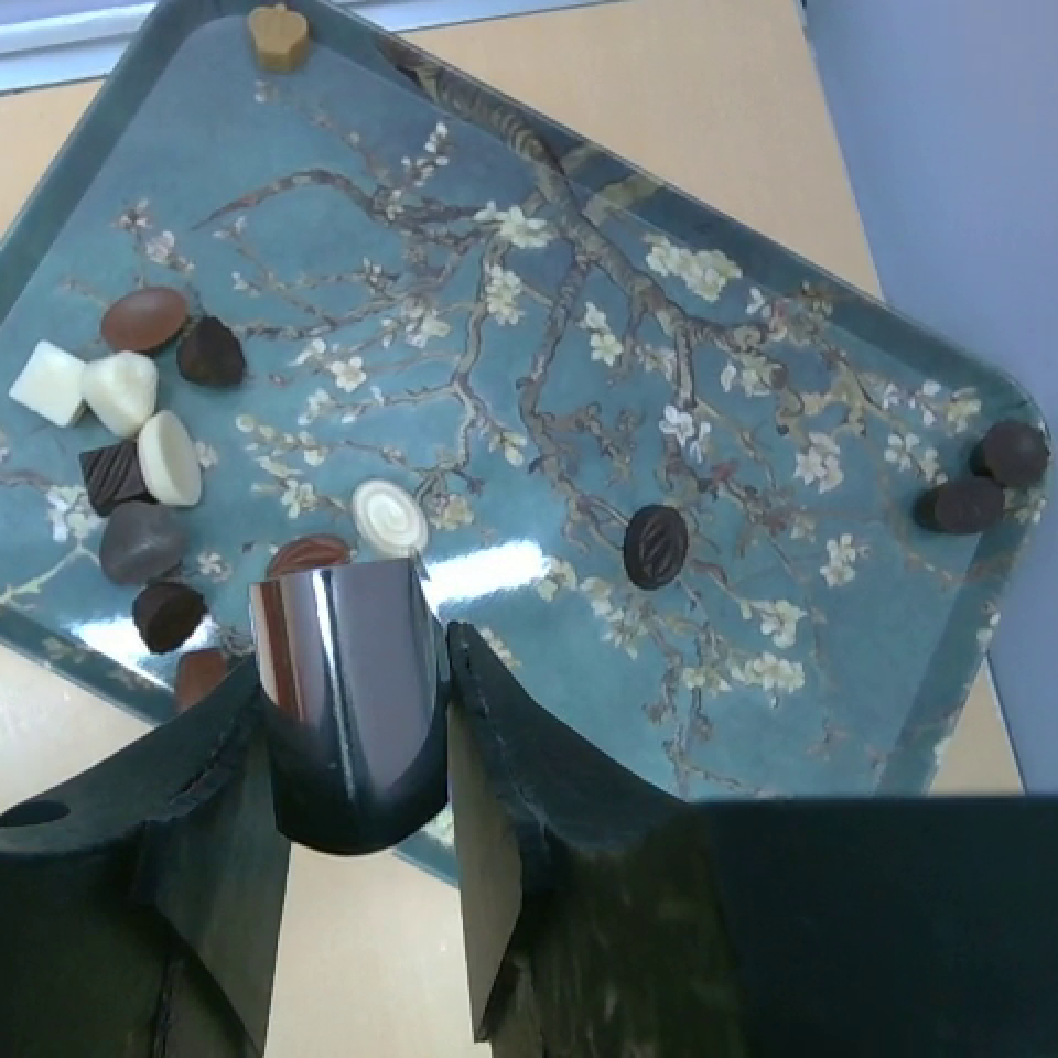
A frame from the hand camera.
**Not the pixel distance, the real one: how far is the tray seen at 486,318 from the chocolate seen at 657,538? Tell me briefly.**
Around 4.8 inches.

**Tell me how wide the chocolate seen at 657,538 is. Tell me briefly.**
Around 1.0 inches, I'd say.

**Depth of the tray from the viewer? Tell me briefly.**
I'd estimate 15.1 inches.

